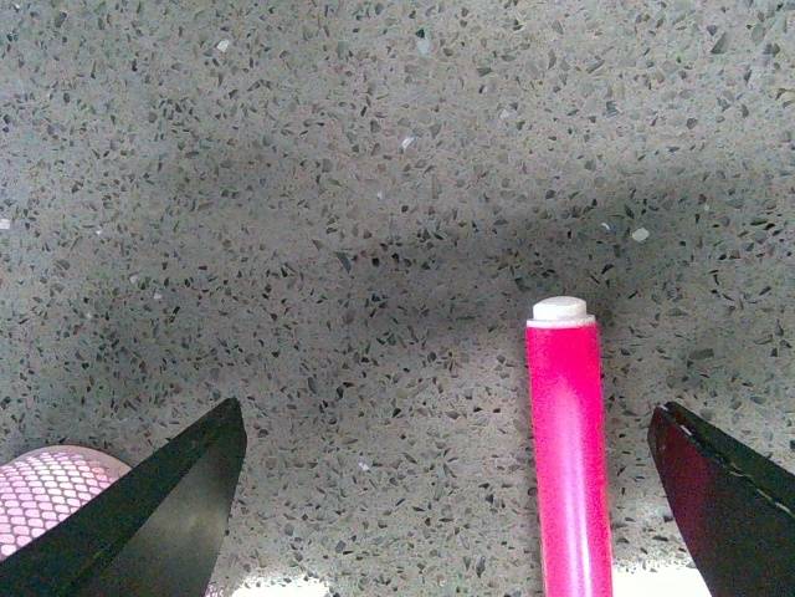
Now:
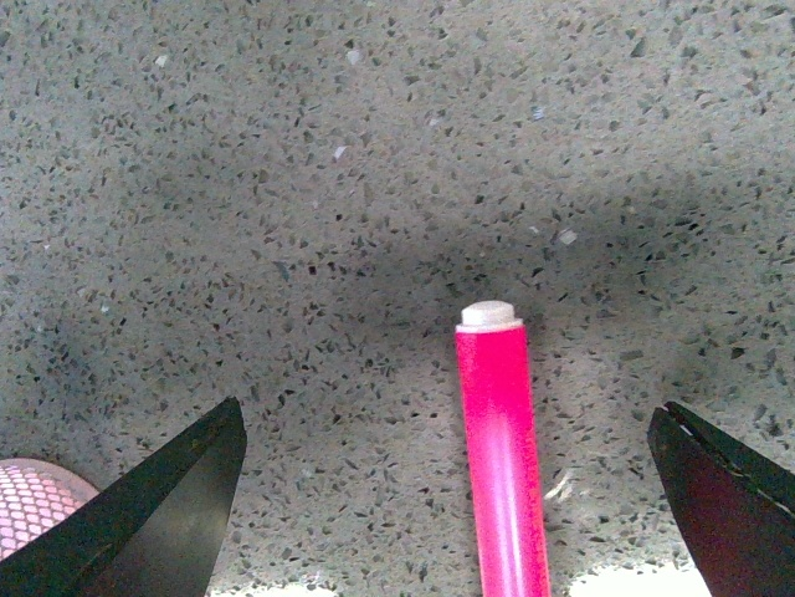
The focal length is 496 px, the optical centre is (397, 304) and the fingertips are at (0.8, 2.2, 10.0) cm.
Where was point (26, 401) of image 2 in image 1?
[74, 387]
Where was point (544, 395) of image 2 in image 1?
[611, 393]
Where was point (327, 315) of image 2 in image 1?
[390, 307]
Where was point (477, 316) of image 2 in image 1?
[549, 311]
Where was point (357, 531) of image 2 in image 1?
[414, 525]
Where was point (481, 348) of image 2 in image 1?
[552, 344]
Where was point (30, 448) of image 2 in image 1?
[77, 435]
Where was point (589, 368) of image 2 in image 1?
[657, 366]
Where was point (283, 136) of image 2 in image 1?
[349, 125]
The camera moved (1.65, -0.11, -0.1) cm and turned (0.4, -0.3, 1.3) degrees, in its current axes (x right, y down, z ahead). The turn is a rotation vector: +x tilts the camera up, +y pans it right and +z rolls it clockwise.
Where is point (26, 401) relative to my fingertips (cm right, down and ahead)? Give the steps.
In image 1: (74, 387)
Lens distortion: small
Without the rotation = (74, 387) rotated by (-0.4, 0.3, -1.3) degrees = (79, 398)
Shift in x = 79 - 26 = 53 px
Pixels from centre = 79 - 397 = -318 px
Depth = (focal length · move right - pixels from centre · move ahead) / shift = (496 · 1.65 - (-318) · (-0.1)) / 53 = (818.4 - 31.8) / 53 = 786.6 / 53 = 14.8 cm
Right of the camera = (x - centre x) · depth / focal length = (26 - 397) · 14.8 / 496 = -11.1 cm
Down from the camera = (y - centre y) · depth / focal length = (401 - 304) · 14.8 / 496 = 2.9 cm
From the fingertips = (right, down, depth) - fingertips = (-11.1, 2.9, 14.8) - (0.8, 2.2, 10.0) = (-11.9, 0.7, 4.8) cm
Between the fingers? no
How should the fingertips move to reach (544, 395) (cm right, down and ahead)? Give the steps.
In image 1: (611, 393)
Lens distortion: small
Without the rotation = (611, 393) rotated by (-0.4, 0.3, -1.3) degrees = (616, 392)
Shift in x = 616 - 544 = 72 px
Pixels from centre = 616 - 397 = 219 px
Depth = (focal length · move right - pixels from centre · move ahead) / shift = (496 · 1.65 - 219 · (-0.1)) / 72 = (818.4 - (-21.9)) / 72 = 840.3 / 72 = 11.7 cm
Right of the camera = (x - centre x) · depth / focal length = (544 - 397) · 11.7 / 496 = 3.5 cm
Down from the camera = (y - centre y) · depth / focal length = (395 - 304) · 11.7 / 496 = 2.1 cm
From the fingertips = (right, down, depth) - fingertips = (3.5, 2.1, 11.7) - (0.8, 2.2, 10.0) = (2.7, -0.1, 1.7) cm
Between the fingers? maybe
